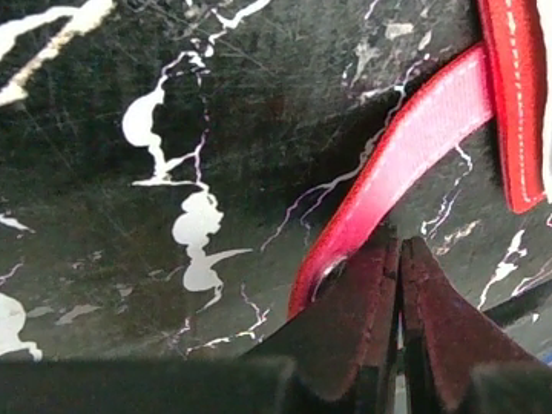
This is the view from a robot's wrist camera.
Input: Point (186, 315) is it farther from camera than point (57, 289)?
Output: yes
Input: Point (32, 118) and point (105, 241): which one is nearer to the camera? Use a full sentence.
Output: Comparing point (32, 118) and point (105, 241), the smaller distance from the camera belongs to point (32, 118).
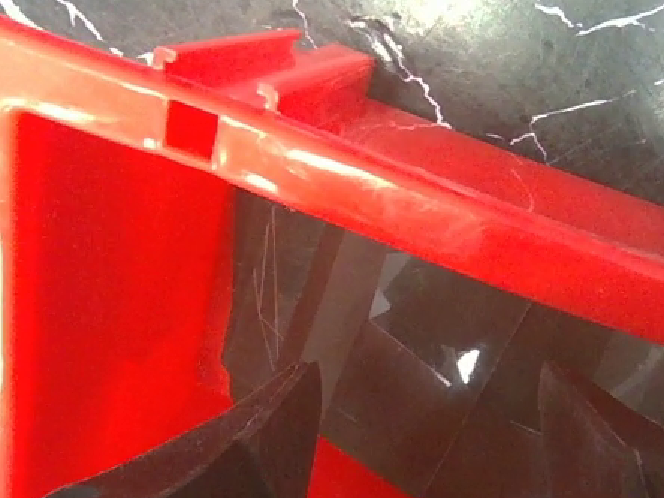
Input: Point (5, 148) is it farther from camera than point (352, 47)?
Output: no
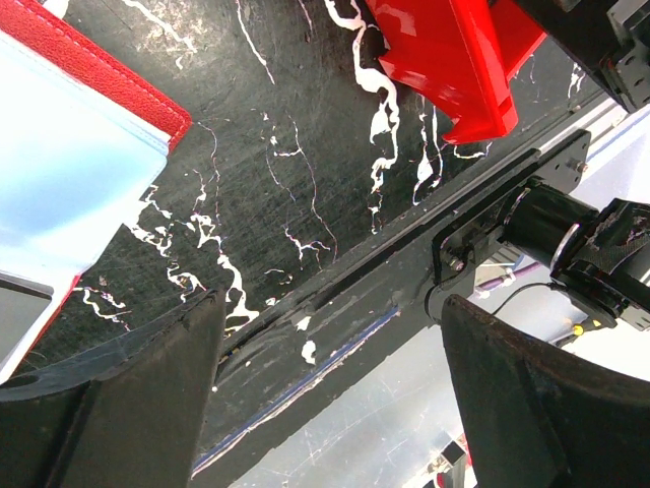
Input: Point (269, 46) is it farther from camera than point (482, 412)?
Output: yes
